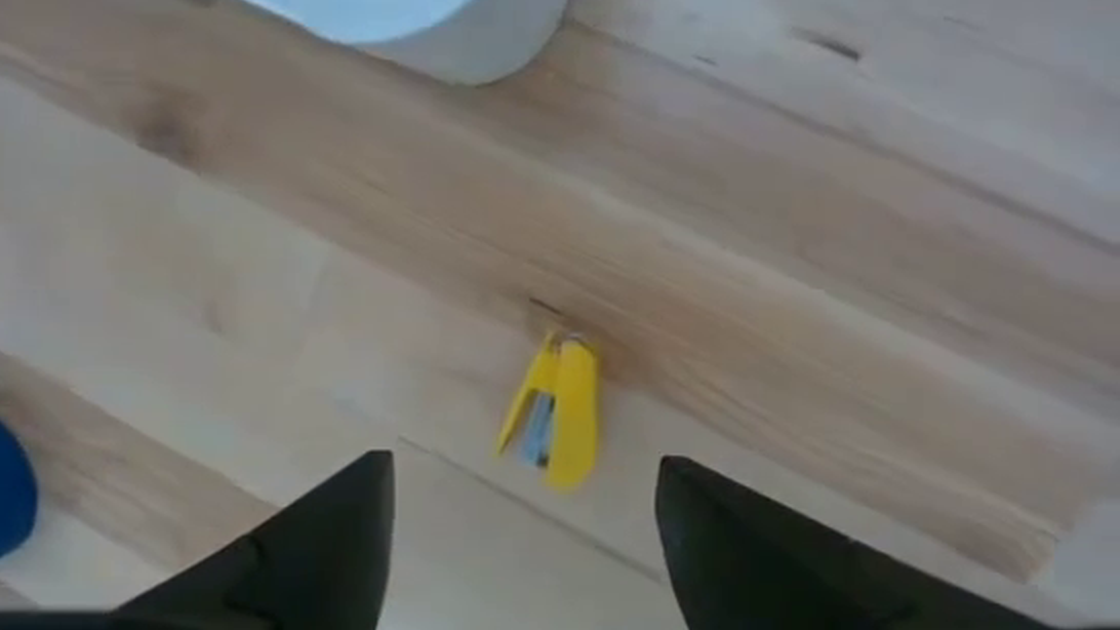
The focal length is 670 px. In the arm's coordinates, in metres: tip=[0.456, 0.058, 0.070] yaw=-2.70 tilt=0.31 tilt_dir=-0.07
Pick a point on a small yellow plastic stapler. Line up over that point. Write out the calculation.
Small yellow plastic stapler: pixel (550, 411)
Spot straight below the gripper: (577, 393)
Gap right in the image ≈ -0.007 m
Gap up in the image ≈ -0.006 m
Image right, in the arm's axes = (cos(yaw), sin(yaw)) = (cos(-2.70), sin(-2.70)) = (-0.904, -0.427)
Image up, in the arm's axes = (-sin(yaw), cos(yaw)) = (0.427, -0.904)
Move = gap right × image right + gap up × image up = -0.007 × (-0.904, -0.427) + (-0.006) × (0.427, -0.904) = (0.004, 0.008) m
Target = tip + move = (0.456, 0.058) + (0.004, 0.008) = (0.460, 0.066) m
Length of the move = √(0.004² + 0.008²) = 0.009 m
Lined up already (within 0.02 m)? 0.009 < 0.02, so yes
